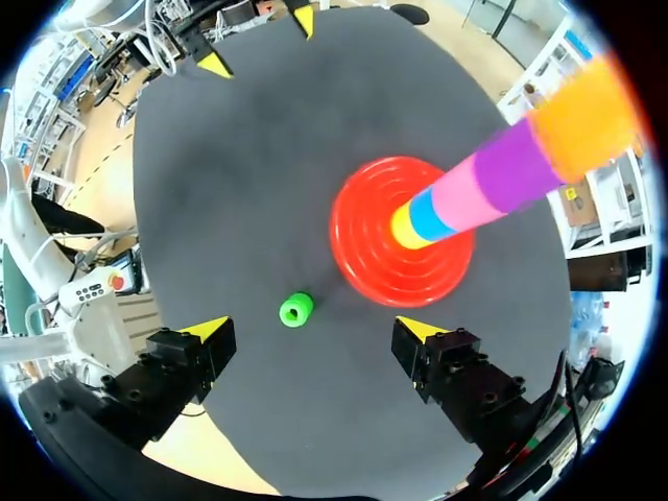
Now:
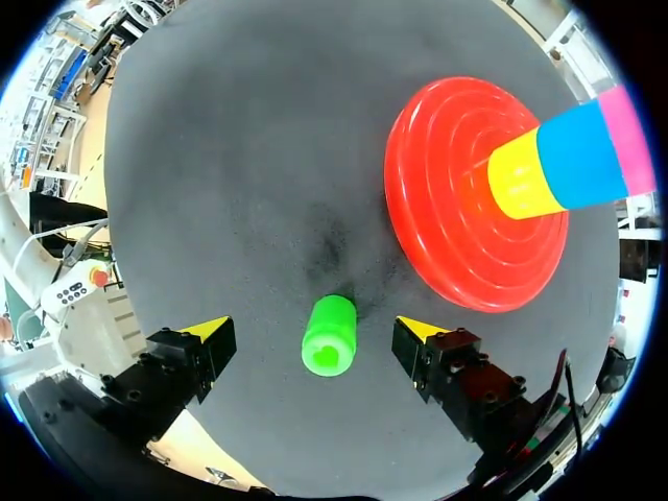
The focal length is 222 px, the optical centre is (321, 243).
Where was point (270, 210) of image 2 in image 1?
[267, 244]
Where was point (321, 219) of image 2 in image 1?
[295, 251]
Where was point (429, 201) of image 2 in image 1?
[351, 243]
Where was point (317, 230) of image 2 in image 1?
[293, 257]
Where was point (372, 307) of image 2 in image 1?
[322, 301]
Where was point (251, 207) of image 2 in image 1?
[256, 241]
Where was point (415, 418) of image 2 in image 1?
[359, 384]
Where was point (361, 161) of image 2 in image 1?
[319, 219]
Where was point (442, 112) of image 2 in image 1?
[366, 189]
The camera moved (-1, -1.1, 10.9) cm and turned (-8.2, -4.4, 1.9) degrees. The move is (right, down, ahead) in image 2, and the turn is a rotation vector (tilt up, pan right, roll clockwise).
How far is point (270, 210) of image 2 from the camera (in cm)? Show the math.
Match in image 1: (267, 244)
Lens distortion: small
Corrected for the turn = (267, 244) rotated by (8.2, 4.4, -1.9) degrees = (284, 214)
Disparity in x = 284 - 270 = 14 px
Pixels from centre = 284 - 321 = -37 px
Depth = (focal length * move right - pixels from centre * move ahead) / disparity = (222 * (-1) - (-37) * 10.9) / 14 = (-222 - (-403.3)) / 14 = 181.3 / 14 = 13.0 cm
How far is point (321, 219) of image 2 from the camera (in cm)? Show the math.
Match in image 1: (295, 251)
Lens distortion: small
Corrected for the turn = (295, 251) rotated by (8.2, 4.4, -1.9) degrees = (312, 220)
Disparity in x = 312 - 321 = -9 px, too small to triangulate
Estimated depth ~ 13.2 cm
